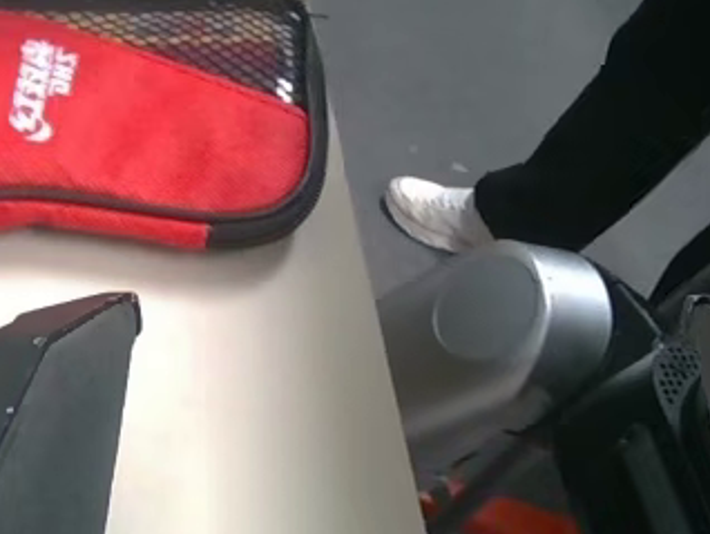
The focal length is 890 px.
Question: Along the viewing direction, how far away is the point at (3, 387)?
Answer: Its depth is about 0.070 metres.

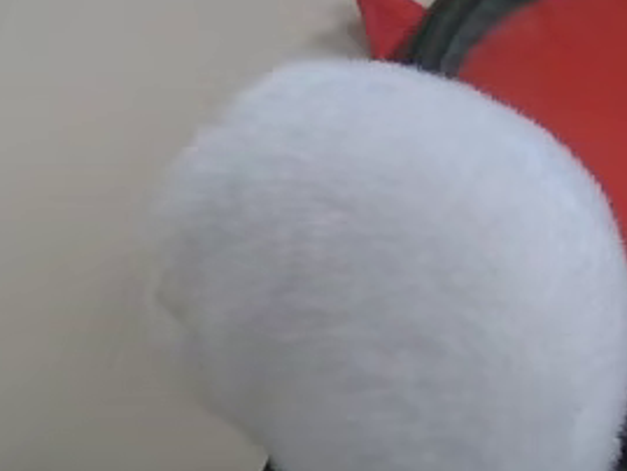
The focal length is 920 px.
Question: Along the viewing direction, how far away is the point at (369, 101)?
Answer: Its depth is about 0.069 metres.

